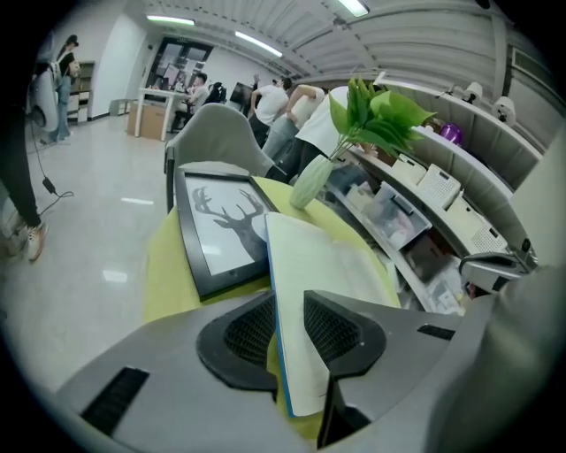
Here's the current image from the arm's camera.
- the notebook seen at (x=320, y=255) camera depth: 6.1 inches
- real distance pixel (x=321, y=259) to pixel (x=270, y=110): 83.2 inches
